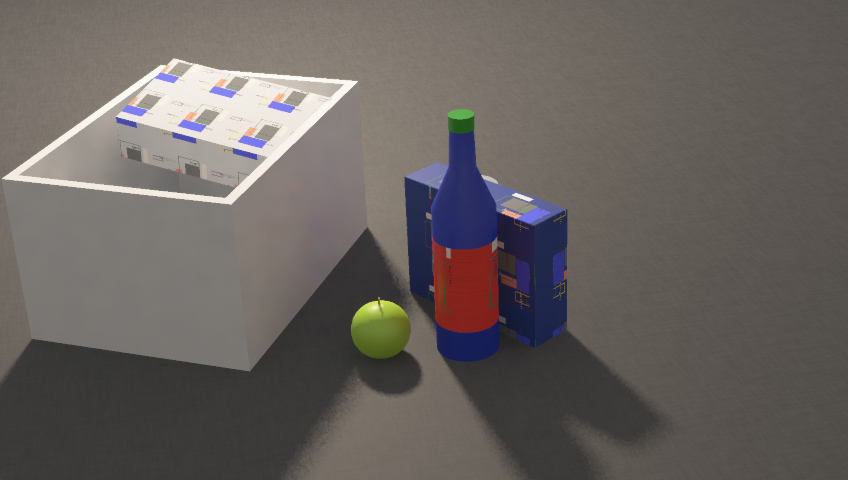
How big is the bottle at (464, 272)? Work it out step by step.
Actual size ≈ 30.7 cm
Edge pixels: (461, 109), (467, 361)
Size in pixels = √((467 - 461)² + (361 - 109)²) = 252 px
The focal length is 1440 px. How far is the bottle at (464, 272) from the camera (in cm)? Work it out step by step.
Distance from the camera = focal length · actual size / size in pixels = 1440 · 30.7 / 252 = 175.4 cm
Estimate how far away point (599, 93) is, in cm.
247.7
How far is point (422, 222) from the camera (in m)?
1.803
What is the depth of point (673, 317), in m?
1.785
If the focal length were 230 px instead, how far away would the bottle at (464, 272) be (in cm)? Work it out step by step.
Distance from the camera = focal length · actual size / size in pixels = 230 · 30.7 / 252 = 28.0 cm
